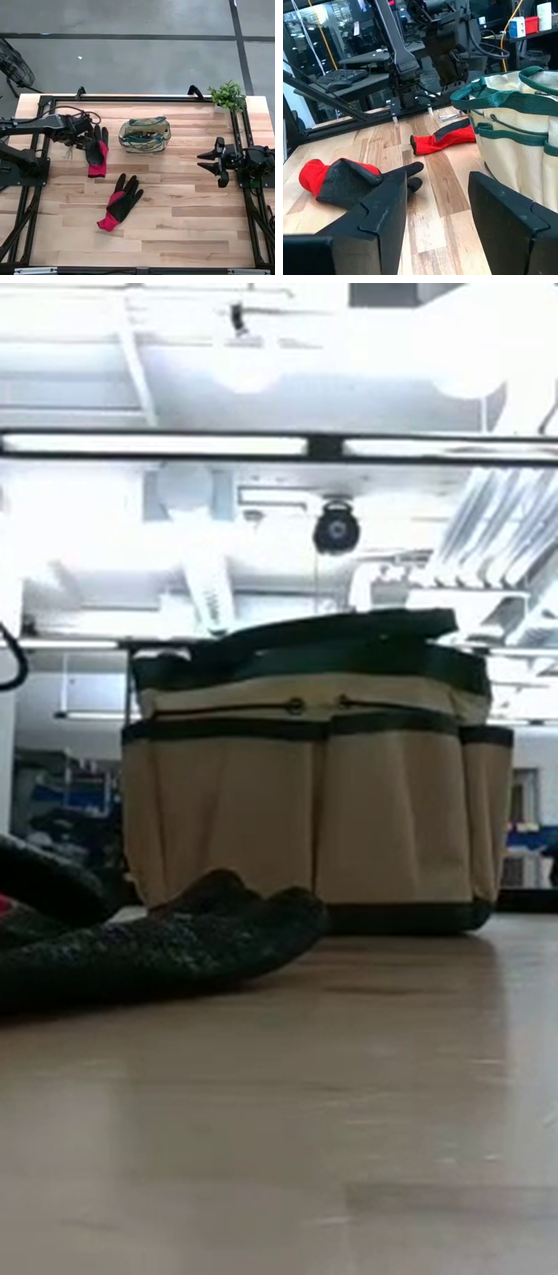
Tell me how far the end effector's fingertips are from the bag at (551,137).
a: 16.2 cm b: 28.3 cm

a

